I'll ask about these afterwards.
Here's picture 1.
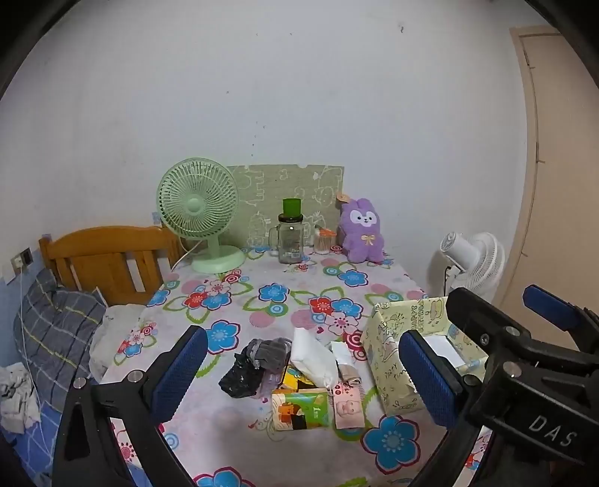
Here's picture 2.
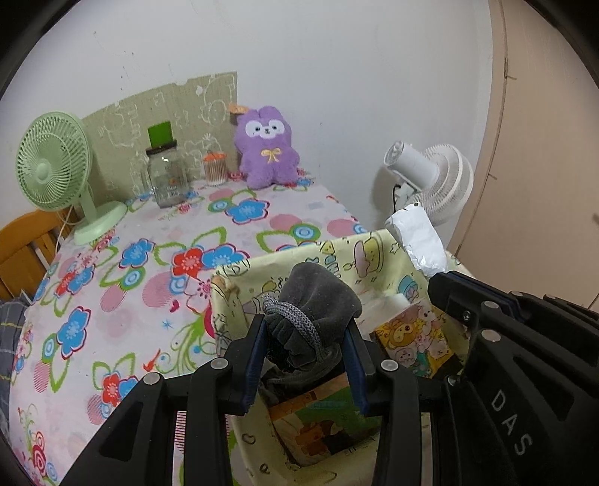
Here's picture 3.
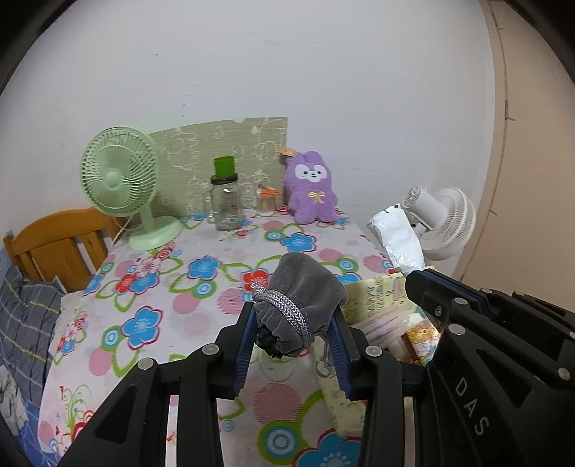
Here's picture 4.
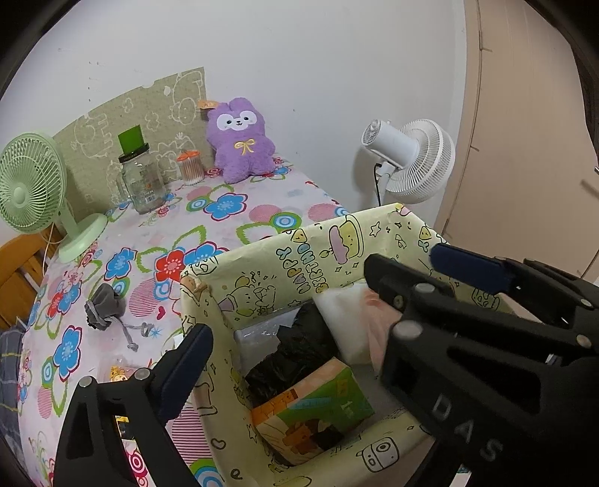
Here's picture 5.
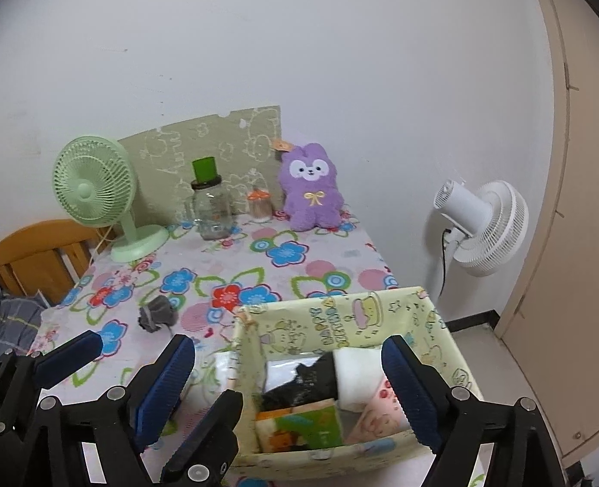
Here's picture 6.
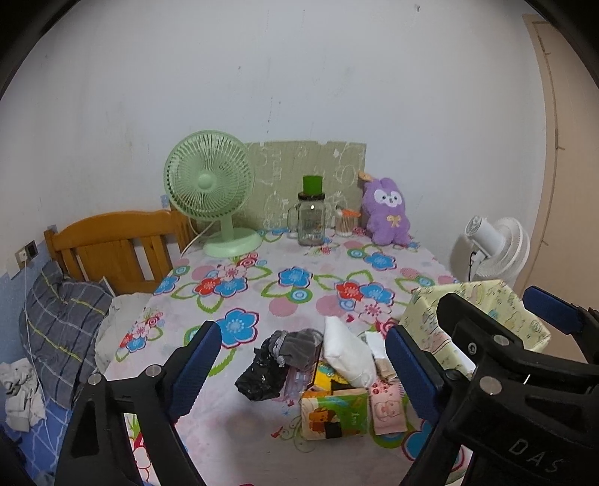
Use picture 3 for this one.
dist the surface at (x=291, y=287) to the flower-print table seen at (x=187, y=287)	13 inches.
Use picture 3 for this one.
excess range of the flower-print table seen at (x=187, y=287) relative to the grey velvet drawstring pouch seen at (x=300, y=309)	11 inches.
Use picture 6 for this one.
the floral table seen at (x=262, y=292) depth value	18 inches.
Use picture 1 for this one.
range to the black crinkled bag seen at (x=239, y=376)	12 inches.
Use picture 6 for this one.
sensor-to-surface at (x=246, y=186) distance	19 inches.
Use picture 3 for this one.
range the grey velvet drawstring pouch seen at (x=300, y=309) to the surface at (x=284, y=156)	24 inches.
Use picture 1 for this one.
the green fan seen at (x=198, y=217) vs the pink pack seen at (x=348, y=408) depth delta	10 inches.
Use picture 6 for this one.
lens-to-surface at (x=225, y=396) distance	10 inches.
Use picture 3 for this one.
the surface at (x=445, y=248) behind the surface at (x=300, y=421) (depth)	16 inches.
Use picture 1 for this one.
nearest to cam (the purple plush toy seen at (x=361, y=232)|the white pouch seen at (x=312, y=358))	The white pouch.
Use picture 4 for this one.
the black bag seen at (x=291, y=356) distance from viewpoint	6 inches.
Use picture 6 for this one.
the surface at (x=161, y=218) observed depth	26 inches.
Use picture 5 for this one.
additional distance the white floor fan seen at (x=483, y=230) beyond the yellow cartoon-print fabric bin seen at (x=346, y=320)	13 inches.
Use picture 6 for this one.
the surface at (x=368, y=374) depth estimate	9 inches.
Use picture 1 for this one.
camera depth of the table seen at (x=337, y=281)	23 inches.
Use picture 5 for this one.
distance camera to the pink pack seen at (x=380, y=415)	8 inches.
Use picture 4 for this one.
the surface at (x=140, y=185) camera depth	14 inches.
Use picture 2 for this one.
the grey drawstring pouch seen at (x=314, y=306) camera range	4 inches.
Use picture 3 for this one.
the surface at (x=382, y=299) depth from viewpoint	11 inches.
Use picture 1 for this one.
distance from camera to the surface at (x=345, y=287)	22 inches.
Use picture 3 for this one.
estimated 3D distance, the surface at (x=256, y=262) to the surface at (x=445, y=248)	24 inches.
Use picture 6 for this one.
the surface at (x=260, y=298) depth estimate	17 inches.
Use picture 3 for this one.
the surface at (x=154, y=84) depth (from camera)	16 inches.
